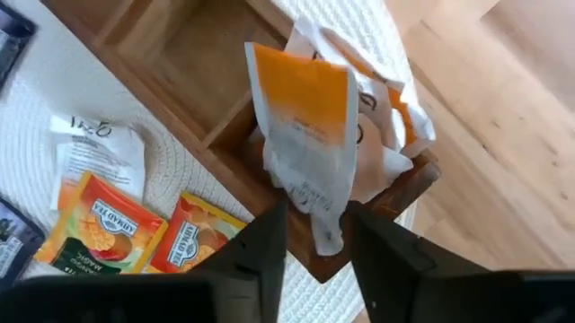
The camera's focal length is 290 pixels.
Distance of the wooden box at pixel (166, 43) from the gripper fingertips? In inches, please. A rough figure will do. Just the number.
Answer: 6
